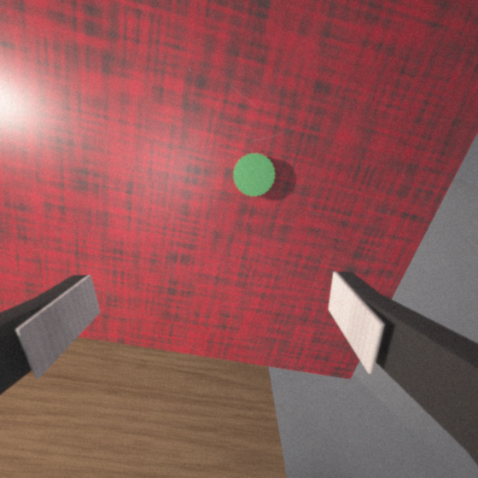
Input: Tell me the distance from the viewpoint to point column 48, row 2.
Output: It's roughly 15.9 cm from the lens.
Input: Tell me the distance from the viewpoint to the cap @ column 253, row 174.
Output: It's roughly 18.7 cm from the lens.
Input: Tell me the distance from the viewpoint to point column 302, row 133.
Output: It's roughly 19.0 cm from the lens.
